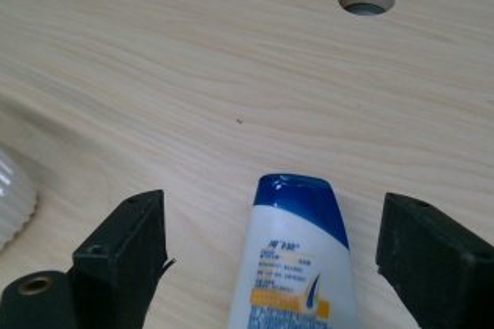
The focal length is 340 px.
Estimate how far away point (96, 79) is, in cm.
29.2
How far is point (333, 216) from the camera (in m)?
0.169
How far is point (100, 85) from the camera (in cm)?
28.7
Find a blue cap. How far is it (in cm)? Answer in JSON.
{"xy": [297, 193], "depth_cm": 17.3}
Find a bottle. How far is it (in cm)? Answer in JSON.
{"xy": [293, 323], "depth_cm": 14.2}
